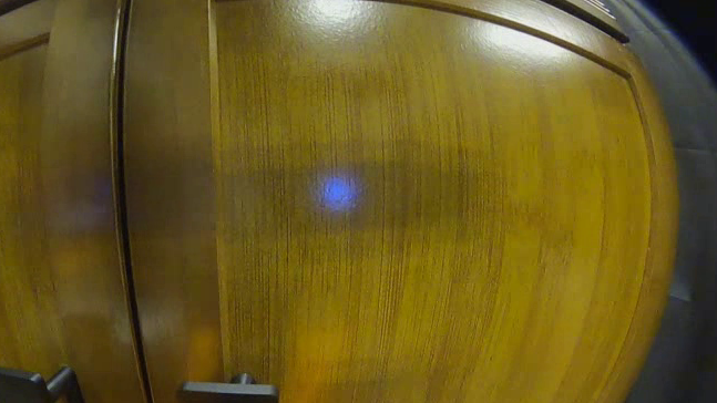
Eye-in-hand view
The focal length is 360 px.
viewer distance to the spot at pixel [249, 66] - 122 millimeters
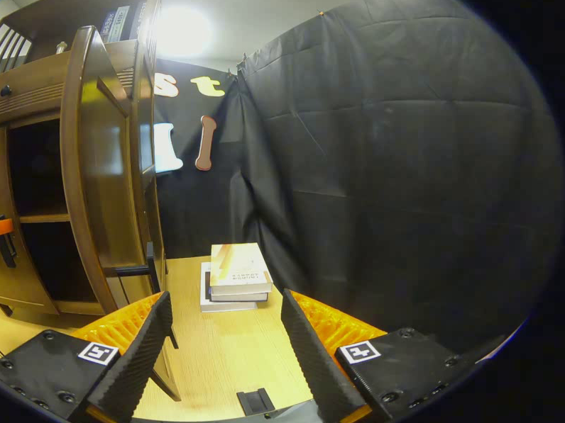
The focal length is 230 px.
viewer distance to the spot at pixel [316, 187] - 873 millimeters
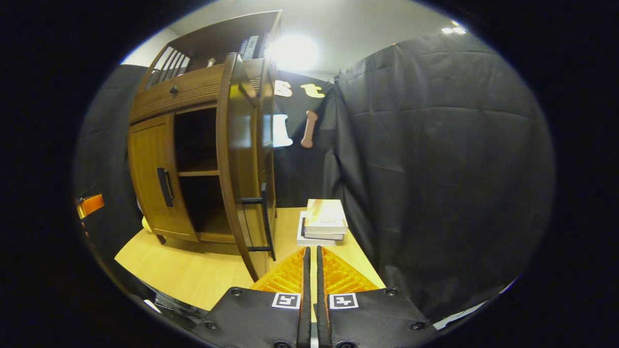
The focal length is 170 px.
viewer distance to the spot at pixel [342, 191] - 1261 millimeters
